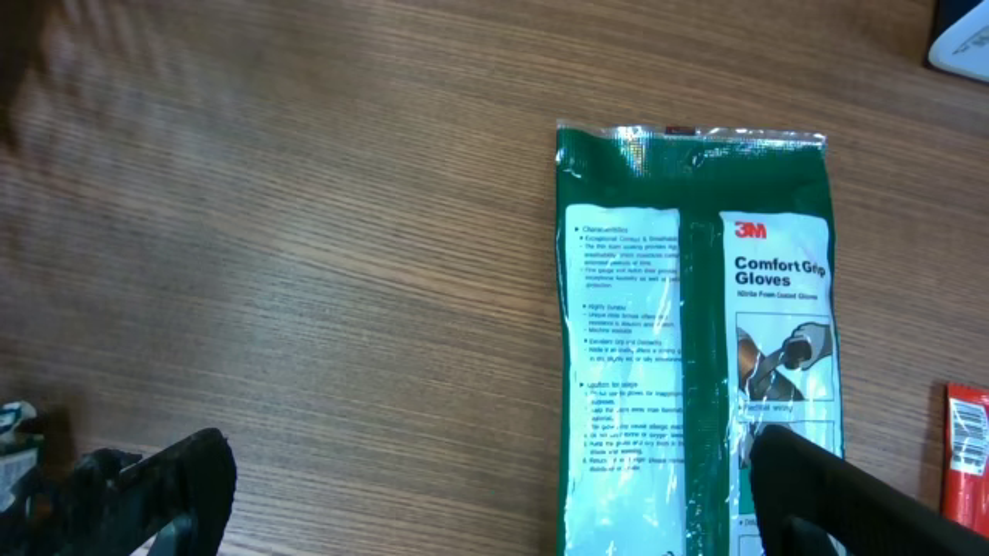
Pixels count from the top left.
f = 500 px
In a photo editor, should I drag the package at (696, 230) left or right to bring it horizontally closer to the red snack packet at (963, 431)?
A) left
B) right
B
Shifting my gaze from the package to the red snack packet at (963, 431) in this shot, do my eyes move right or left?
A) right
B) left
A
